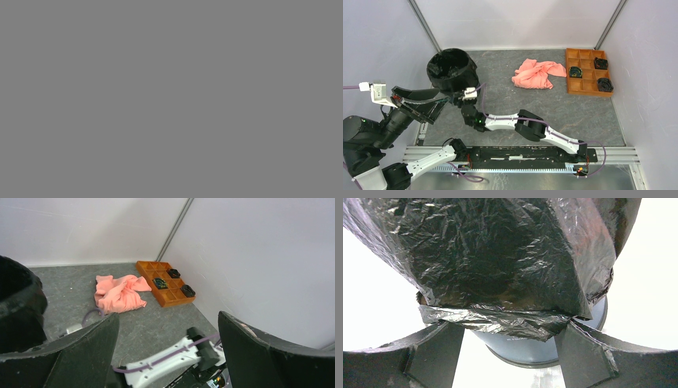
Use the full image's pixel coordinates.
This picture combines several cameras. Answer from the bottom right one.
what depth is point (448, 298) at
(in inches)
3.9in
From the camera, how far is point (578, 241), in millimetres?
79mm
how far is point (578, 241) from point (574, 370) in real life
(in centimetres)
7.0cm
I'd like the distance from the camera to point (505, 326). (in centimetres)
10.2cm
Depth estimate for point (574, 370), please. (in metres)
0.097m
